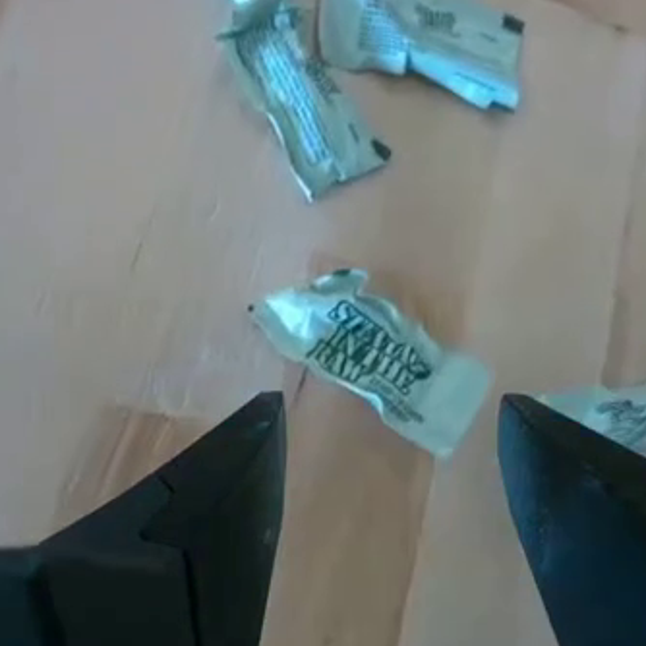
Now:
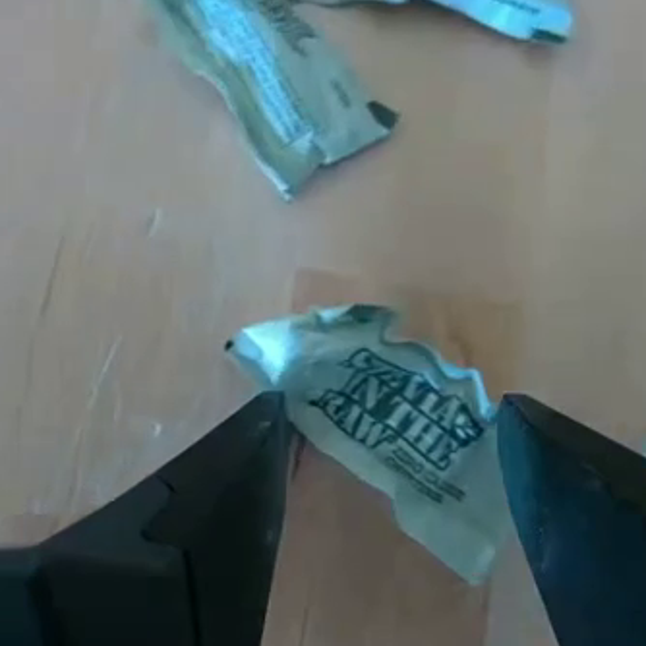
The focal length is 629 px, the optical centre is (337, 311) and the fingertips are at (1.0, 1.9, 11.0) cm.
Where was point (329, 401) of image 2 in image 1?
[321, 352]
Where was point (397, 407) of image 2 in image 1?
[369, 353]
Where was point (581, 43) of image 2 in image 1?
[523, 114]
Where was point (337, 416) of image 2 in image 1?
[328, 363]
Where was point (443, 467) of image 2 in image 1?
[405, 393]
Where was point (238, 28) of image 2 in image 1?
[290, 81]
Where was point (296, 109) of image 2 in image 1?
[324, 141]
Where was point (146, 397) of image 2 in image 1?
[198, 331]
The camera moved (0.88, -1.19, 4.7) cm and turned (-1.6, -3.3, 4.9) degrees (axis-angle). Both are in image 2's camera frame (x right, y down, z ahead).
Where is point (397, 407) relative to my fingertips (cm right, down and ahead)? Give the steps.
Match in image 1: (369, 353)
Lens distortion: small
Without the rotation = (369, 353) rotated by (1.6, 3.3, -4.9) degrees = (408, 331)
Shift in y = 331 - 407 = -76 px
Pixels from centre = 331 - 311 = 20 px
Depth = (focal length · move down - pixels from centre · move ahead) / shift = (629 · (-1.19) - 20 · 4.7) / (-76) = (-748.51 - 94) / (-76) = -842.51 / (-76) = 11.1 cm
Right of the camera = (x - centre x) · depth / focal length = (397 - 337) · 11.1 / 629 = 1.1 cm
Down from the camera = (y - centre y) · depth / focal length = (407 - 311) · 11.1 / 629 = 1.7 cm
Offset = (right, down, depth) - fingertips = (1.1, 1.7, 11.1) - (1.0, 1.9, 11.0) = (0.1, -0.2, 0.1) cm
Would the fingertips close on that exact spot? yes
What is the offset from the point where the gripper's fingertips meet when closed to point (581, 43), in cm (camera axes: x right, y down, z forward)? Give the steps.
Match in image 1: (523, 114)
Lens distortion: small
Without the rotation = (523, 114) rotated by (1.6, 3.3, -4.9) degrees = (546, 73)
Shift in x = 546 - 581 = -35 px
Pixels from centre = 546 - 337 = 209 px
Depth = (focal length · move right - pixels from centre · move ahead) / shift = (629 · 0.88 - 209 · 4.7) / (-35) = (553.52 - 982.3) / (-35) = -428.78 / (-35) = 12.3 cm
Right of the camera = (x - centre x) · depth / focal length = (581 - 337) · 12.3 / 629 = 4.8 cm
Down from the camera = (y - centre y) · depth / focal length = (43 - 311) · 12.3 / 629 = -5.2 cm
Offset = (right, down, depth) - fingertips = (4.8, -5.2, 12.3) - (1.0, 1.9, 11.0) = (3.8, -7.1, 1.3) cm
Would the fingertips close on that exact spot? no
